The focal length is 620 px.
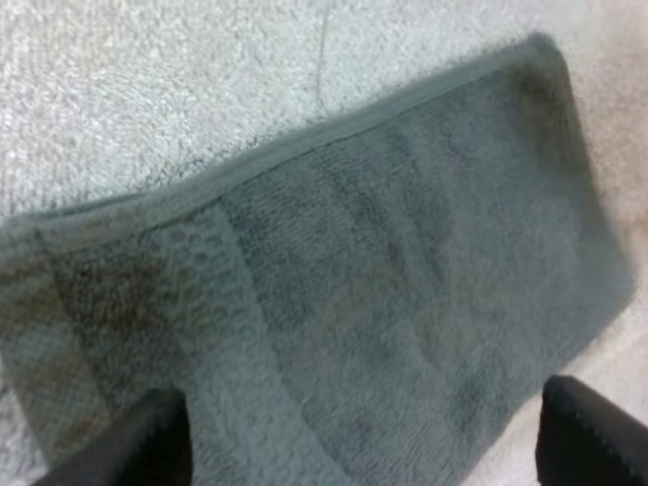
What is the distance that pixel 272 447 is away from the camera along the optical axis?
0.626 ft

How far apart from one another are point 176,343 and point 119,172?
4.8 cm

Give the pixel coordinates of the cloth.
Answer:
(385,274)

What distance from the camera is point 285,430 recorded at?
19.4cm

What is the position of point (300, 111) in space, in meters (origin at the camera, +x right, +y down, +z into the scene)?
(-0.012, -0.046, 0.200)

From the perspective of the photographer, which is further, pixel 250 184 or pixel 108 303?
pixel 250 184

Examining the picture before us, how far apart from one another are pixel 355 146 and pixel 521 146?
0.103 m

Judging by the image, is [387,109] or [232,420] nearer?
[232,420]

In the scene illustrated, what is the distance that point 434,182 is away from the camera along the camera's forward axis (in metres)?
0.240

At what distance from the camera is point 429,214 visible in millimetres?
238

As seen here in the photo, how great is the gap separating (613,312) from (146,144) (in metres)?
0.273

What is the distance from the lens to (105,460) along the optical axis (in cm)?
7.4

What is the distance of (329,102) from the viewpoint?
0.683 ft

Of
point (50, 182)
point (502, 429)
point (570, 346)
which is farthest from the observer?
point (570, 346)

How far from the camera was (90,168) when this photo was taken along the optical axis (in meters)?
0.156

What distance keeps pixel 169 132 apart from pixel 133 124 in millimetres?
10

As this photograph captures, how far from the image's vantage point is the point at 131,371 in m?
0.163

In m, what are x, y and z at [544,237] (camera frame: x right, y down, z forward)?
(0.098, -0.008, 0.293)
